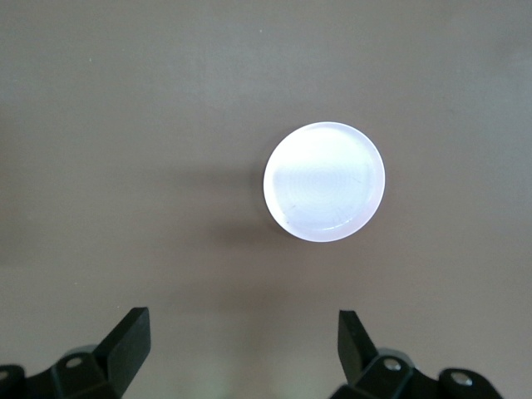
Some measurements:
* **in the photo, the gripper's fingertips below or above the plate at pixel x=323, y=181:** below
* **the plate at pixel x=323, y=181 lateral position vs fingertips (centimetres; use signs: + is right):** 10.0
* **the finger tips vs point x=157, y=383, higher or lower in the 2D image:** higher
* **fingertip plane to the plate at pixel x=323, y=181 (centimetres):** 33.9
